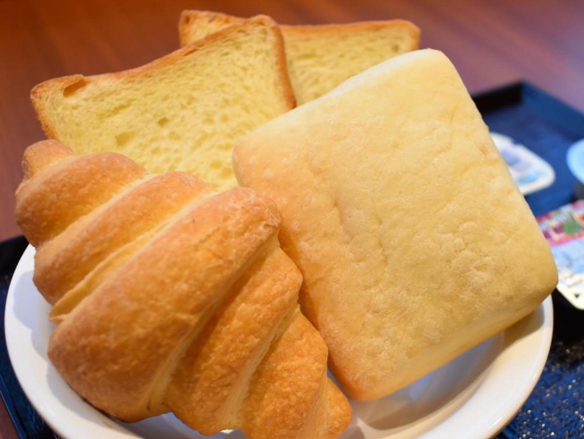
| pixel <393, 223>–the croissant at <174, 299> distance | 2.6 inches |
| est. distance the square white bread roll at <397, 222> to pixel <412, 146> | 0.9 inches |
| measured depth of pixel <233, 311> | 7.8 inches |
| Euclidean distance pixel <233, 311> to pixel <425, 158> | 2.8 inches |
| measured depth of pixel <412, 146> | 8.8 inches |
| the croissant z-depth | 7.3 inches |
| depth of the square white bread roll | 8.7 inches |
